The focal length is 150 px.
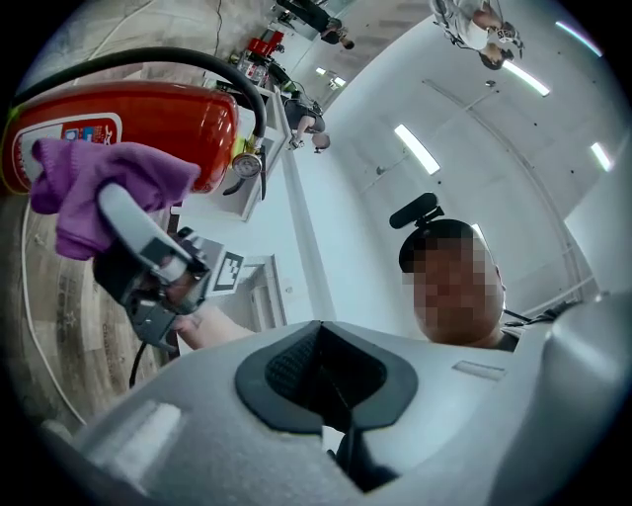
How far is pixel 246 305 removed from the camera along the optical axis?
1050 mm

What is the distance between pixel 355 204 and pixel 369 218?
15.53 inches

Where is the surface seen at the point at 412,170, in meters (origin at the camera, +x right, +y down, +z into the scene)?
(1.689, -1.418, 2.245)

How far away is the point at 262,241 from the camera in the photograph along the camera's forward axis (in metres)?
1.387

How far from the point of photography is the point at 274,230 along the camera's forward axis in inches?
59.98

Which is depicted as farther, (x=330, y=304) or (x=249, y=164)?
(x=330, y=304)

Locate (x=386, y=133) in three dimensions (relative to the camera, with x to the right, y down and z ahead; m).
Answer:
(1.443, -2.436, 2.528)

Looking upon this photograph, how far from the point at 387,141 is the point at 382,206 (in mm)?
1430

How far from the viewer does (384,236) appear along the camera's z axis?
2554 mm

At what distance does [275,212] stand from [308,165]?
3.875 feet

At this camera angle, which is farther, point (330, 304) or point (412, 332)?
point (412, 332)

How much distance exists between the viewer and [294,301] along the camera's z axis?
1327mm

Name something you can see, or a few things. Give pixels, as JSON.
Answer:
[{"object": "extinguisher", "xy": [129, 123]}, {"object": "purple cloth", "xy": [96, 185]}]

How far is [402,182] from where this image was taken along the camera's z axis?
2385mm

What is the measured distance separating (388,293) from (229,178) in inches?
101.61

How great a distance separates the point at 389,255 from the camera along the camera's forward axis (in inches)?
96.94

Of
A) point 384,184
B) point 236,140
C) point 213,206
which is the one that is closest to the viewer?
point 236,140

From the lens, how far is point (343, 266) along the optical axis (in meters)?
1.720
